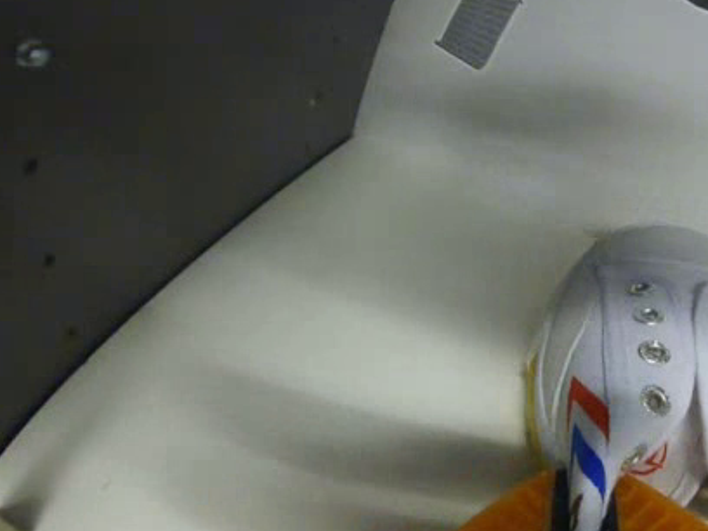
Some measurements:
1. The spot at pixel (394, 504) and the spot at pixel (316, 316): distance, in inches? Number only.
3.6
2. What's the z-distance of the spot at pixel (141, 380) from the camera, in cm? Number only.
18.1
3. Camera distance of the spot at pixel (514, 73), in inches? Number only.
10.4
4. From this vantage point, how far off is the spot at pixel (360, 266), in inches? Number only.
9.9
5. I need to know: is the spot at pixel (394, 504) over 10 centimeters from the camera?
Yes.
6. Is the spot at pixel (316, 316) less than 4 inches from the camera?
No.
